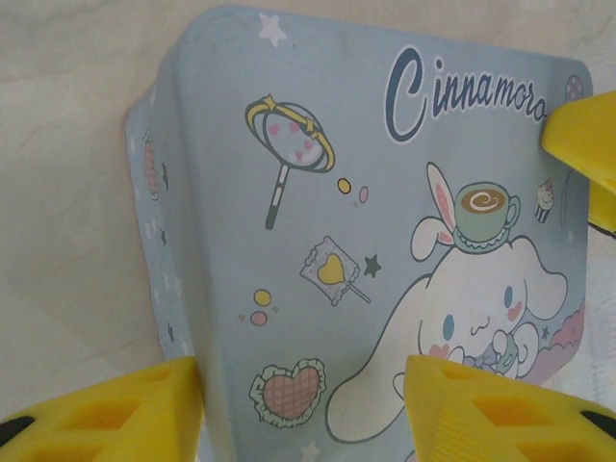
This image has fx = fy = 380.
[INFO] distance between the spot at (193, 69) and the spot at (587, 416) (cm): 8.8
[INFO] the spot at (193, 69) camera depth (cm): 6.5
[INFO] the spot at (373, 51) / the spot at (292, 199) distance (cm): 4.1
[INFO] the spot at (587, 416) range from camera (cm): 6.1
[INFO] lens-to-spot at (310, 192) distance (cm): 7.9
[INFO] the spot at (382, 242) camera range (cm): 9.2
